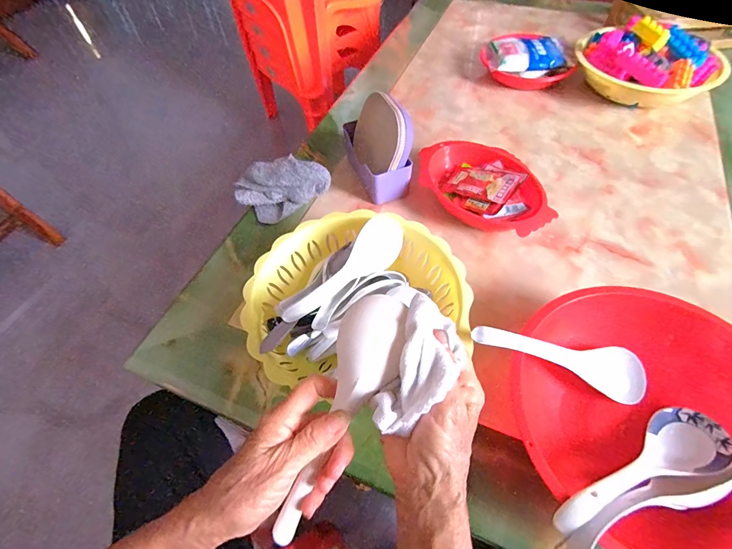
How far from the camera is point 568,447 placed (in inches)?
14.38

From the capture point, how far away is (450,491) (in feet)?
0.779

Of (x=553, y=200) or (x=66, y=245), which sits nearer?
(x=553, y=200)

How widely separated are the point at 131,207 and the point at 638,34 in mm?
1662

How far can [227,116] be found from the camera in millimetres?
1853

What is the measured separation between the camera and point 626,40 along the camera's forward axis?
664mm

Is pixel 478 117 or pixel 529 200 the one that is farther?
pixel 478 117

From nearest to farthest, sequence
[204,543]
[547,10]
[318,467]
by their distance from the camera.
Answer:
[204,543] → [318,467] → [547,10]

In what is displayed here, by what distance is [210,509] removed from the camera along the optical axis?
236 mm

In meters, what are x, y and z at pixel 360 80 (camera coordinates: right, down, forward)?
(-0.012, -0.427, 0.811)

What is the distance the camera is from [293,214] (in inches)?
22.66

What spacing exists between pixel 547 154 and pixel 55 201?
68.05 inches

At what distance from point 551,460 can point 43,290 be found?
1537 millimetres

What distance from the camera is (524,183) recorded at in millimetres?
543

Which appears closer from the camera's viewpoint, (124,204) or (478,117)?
(478,117)

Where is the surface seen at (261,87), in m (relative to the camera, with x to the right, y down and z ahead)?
(-0.425, -0.759, 1.491)

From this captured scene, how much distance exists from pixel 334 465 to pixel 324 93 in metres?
1.210

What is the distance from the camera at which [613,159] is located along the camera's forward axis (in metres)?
0.622

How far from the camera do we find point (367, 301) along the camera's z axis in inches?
10.73

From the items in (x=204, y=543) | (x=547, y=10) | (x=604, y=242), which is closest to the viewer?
(x=204, y=543)

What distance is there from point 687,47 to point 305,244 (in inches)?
30.48

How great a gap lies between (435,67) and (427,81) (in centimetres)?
7.2

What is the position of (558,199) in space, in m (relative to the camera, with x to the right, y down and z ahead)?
(0.298, -0.116, 0.570)
